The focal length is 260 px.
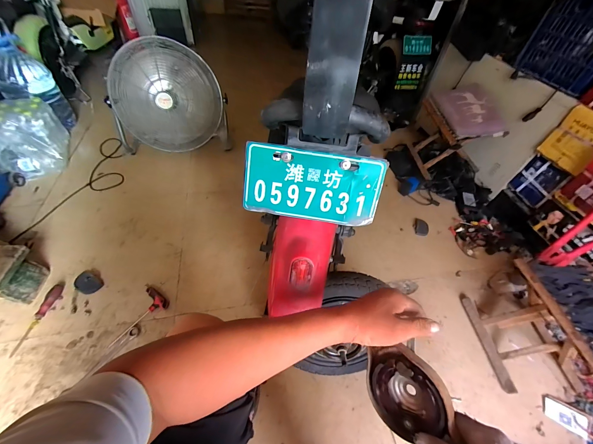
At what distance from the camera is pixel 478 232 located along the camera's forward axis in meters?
1.208

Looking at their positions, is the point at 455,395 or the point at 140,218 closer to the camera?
the point at 455,395

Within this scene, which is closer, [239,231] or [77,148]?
[239,231]

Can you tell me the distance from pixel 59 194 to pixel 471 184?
2.059 metres

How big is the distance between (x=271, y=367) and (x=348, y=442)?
1.975 feet

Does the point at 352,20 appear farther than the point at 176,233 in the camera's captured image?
No

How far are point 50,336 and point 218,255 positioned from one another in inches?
21.33

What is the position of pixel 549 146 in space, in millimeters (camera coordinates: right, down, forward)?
(1006, -300, 1040)

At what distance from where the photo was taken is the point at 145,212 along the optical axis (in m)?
1.162

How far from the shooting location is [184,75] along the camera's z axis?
131.5cm

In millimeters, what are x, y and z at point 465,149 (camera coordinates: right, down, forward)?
(893, -384, 1383)

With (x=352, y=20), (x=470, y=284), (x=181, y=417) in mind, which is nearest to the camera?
(x=352, y=20)

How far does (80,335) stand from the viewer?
819 millimetres

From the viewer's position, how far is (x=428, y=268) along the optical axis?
108.2 cm

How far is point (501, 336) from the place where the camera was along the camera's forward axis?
36.19 inches

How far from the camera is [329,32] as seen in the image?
8.85 inches

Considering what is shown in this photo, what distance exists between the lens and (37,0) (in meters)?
1.773

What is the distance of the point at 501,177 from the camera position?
1.265 metres

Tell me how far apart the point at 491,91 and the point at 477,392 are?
51.19 inches

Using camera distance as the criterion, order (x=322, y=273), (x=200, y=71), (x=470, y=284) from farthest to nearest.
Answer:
(x=200, y=71) → (x=470, y=284) → (x=322, y=273)

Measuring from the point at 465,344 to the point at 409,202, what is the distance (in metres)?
0.686

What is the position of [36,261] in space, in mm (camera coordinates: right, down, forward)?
(-891, 135, 894)

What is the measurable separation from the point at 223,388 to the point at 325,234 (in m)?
0.269
